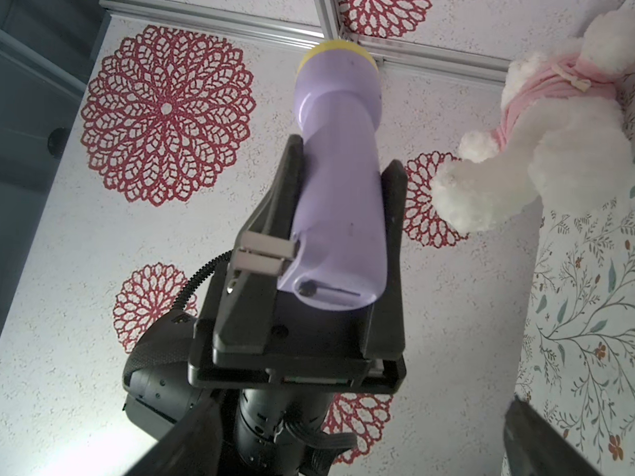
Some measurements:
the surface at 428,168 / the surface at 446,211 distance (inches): 12
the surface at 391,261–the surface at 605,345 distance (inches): 12
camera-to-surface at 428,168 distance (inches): 24
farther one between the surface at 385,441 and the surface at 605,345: surface at 385,441
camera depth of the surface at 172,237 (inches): 28
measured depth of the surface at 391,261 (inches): 5
